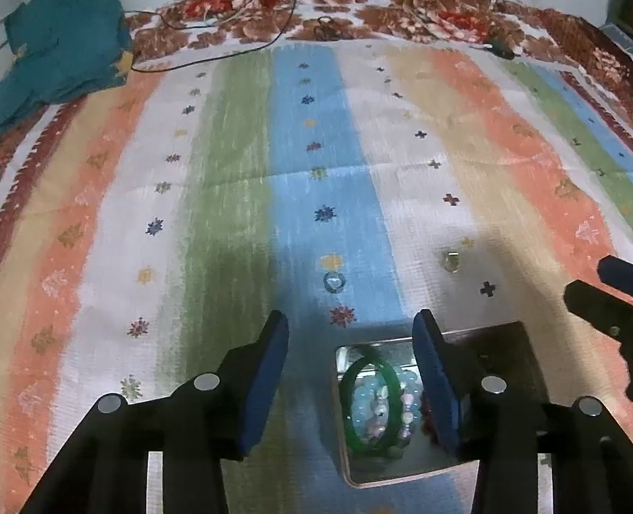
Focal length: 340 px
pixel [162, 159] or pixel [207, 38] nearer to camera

pixel [162, 159]

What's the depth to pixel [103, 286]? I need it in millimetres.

about 297 mm

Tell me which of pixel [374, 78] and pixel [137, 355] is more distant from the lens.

pixel [374, 78]

